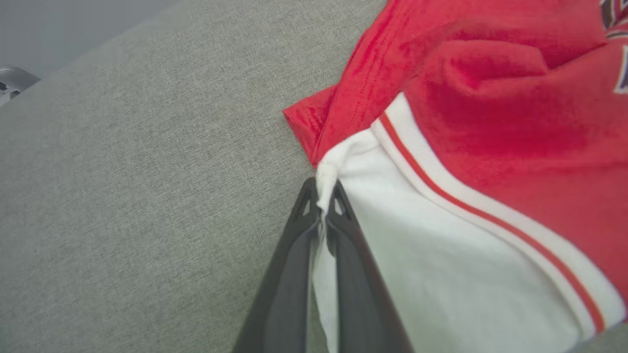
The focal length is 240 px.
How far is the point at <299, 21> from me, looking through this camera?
6.6 in.
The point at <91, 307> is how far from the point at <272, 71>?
7.2 in.
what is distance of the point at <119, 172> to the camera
6.1 in.
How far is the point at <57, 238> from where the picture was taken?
5.9 in.
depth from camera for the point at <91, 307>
5.4 in.
